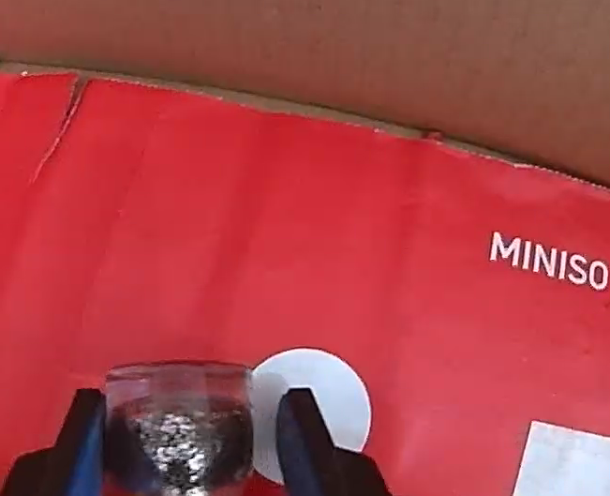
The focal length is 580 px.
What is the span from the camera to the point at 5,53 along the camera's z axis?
0.515ft

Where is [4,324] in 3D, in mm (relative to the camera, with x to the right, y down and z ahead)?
(-78, 20, 134)

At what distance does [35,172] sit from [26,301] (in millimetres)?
38

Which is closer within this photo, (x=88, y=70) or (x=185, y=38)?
(x=185, y=38)

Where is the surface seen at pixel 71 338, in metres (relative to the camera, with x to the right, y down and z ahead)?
(-0.057, 0.023, 0.133)

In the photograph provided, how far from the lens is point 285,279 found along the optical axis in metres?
0.138

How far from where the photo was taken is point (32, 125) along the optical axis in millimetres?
154

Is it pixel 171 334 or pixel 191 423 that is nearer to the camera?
pixel 191 423

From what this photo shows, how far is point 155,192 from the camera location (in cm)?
14.5

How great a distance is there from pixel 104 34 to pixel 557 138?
12.0 centimetres

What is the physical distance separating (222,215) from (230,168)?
1.3 centimetres

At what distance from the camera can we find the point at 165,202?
0.145 metres

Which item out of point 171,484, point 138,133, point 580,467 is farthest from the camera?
point 138,133

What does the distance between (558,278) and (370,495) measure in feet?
0.264

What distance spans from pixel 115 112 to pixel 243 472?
10.4 centimetres

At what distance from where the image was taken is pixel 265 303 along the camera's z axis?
0.136 metres

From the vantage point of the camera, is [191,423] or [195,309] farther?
[195,309]

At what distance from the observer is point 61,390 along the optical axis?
5.04 inches

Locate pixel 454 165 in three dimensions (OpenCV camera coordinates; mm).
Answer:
(39, -21, 145)

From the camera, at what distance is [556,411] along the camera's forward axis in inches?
5.03

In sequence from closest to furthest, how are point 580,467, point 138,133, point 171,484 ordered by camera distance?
point 171,484
point 580,467
point 138,133

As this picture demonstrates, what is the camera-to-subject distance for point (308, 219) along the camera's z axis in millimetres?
143
